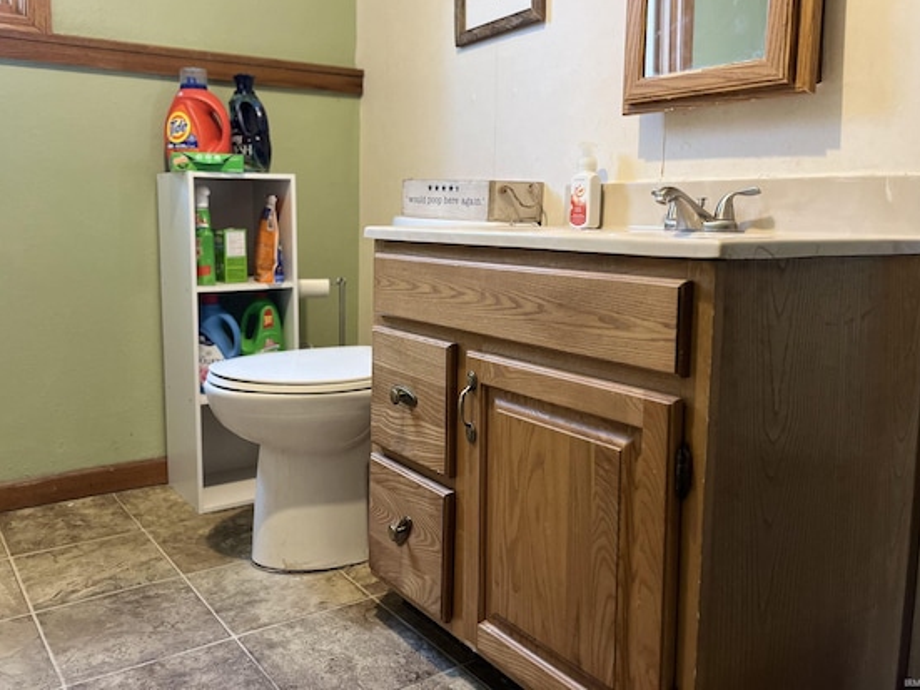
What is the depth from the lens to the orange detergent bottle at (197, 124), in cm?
218.2
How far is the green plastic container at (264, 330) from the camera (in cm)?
226.0
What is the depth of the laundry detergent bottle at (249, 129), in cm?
227.3
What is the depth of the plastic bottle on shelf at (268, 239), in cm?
224.6
